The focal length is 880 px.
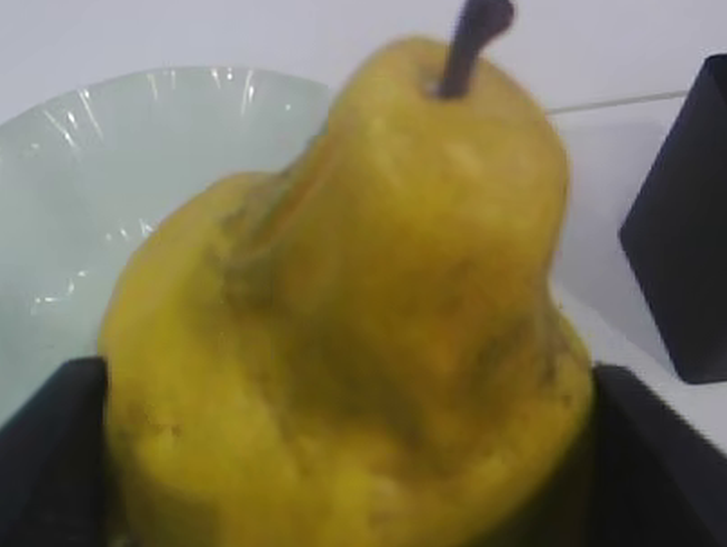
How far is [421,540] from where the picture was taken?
9.5cm

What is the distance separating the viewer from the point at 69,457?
0.09 m

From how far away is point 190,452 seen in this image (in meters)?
0.10

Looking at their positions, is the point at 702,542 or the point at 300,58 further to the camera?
the point at 300,58

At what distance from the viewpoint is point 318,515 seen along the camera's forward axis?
93 millimetres

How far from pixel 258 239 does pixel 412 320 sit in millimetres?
20

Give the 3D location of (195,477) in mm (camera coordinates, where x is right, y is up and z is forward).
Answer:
(-18, -21, 95)

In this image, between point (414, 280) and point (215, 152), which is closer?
point (414, 280)

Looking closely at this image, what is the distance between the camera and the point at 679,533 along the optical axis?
8.5 centimetres

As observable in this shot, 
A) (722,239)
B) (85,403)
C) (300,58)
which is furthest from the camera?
(300,58)

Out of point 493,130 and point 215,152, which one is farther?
point 215,152

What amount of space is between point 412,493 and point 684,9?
0.45 meters

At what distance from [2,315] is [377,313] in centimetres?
27.2

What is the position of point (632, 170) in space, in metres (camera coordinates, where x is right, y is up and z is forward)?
(0.123, 0.047, 0.409)

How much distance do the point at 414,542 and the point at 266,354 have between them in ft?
0.08

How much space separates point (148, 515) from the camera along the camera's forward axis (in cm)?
10.0

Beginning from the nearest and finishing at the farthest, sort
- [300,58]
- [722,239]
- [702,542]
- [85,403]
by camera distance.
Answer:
1. [702,542]
2. [85,403]
3. [722,239]
4. [300,58]

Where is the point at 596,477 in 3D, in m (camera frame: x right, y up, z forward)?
(0.026, -0.023, 0.104)

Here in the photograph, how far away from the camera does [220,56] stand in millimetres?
436

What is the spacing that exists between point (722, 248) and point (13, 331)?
250 millimetres

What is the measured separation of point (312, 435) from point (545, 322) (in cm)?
2.8

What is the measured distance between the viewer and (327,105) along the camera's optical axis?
0.35m

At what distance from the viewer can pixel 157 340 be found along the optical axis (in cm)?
10.0
